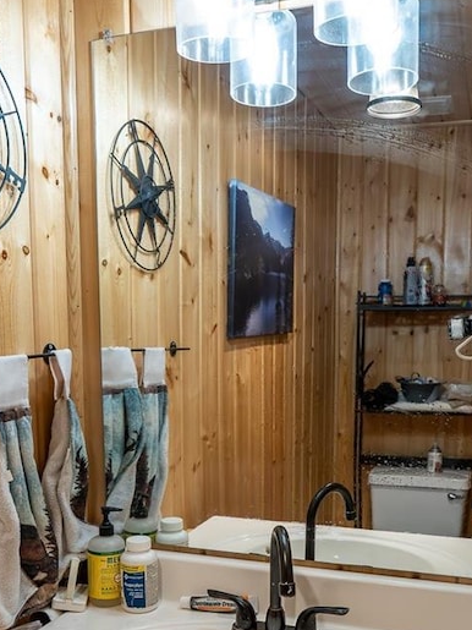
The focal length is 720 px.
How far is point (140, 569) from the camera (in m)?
1.372
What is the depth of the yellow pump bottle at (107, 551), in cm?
140.0
